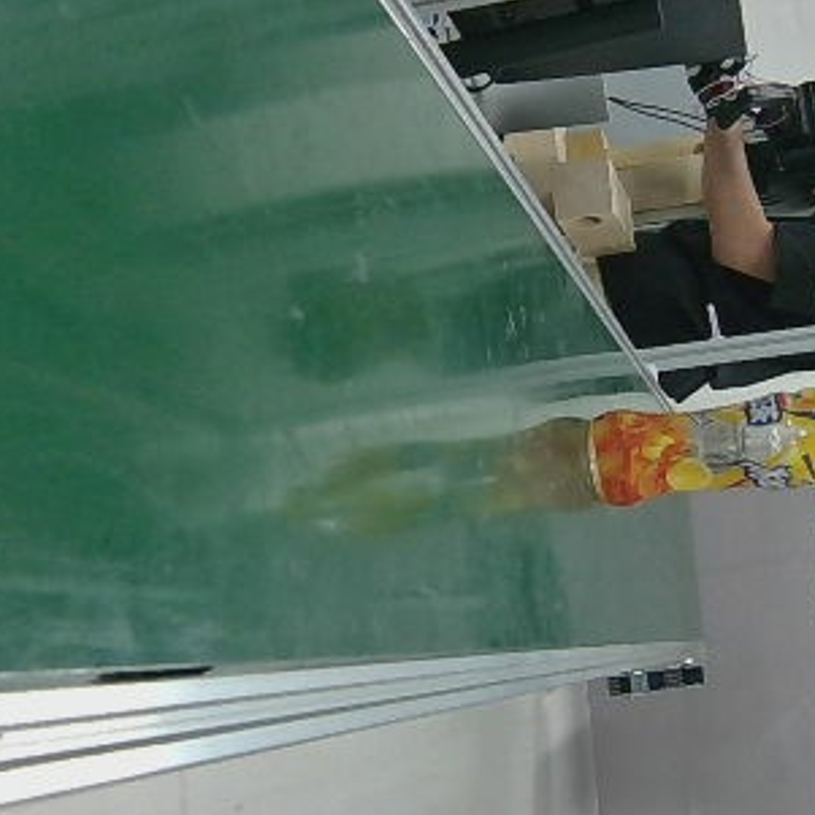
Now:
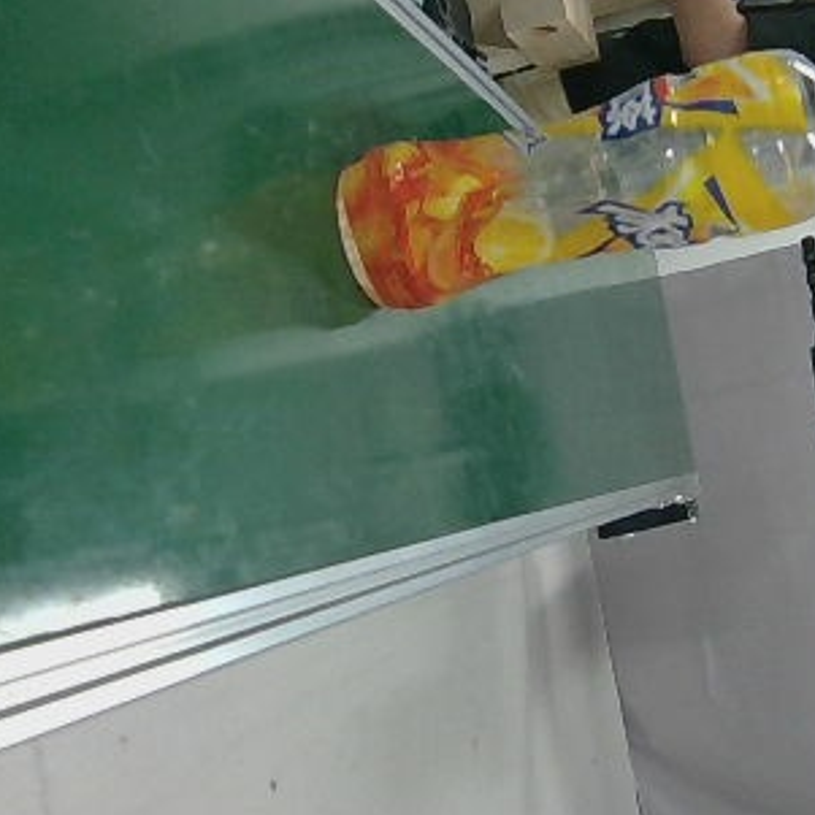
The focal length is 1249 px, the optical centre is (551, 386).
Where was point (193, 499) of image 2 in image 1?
[444, 584]
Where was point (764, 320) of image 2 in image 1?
[773, 505]
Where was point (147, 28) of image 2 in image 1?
[436, 241]
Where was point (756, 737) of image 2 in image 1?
out of view
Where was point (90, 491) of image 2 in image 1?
[406, 565]
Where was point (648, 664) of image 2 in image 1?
out of view
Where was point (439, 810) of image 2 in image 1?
out of view
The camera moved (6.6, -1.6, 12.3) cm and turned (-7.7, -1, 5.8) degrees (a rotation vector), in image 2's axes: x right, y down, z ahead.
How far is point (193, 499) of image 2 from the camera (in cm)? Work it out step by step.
Match in image 1: (444, 584)
Lens distortion: small
Without the rotation = (444, 584) rotated by (7.7, 1, -5.8) degrees = (479, 423)
Parallax in x = 479 - 193 = 286 px
Pixels from centre = 479 - 551 = -72 px
Depth = (focal length * move right - pixels from centre * move ahead) / parallax = (1249 * 6.6 - (-72) * 12.3) / 286 = (8243.4 - (-885.6)) / 286 = 9129 / 286 = 31.9 cm
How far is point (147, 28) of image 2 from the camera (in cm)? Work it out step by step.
Match in image 1: (436, 241)
Lens distortion: small
Without the rotation = (436, 241) rotated by (7.7, 1, -5.8) degrees = (432, 79)
Parallax in x = 432 - 147 = 285 px
Pixels from centre = 432 - 551 = -119 px
Depth = (focal length * move right - pixels from centre * move ahead) / parallax = (1249 * 6.6 - (-119) * 12.3) / 285 = (8243.4 - (-1463.7)) / 285 = 9707.1 / 285 = 34.1 cm
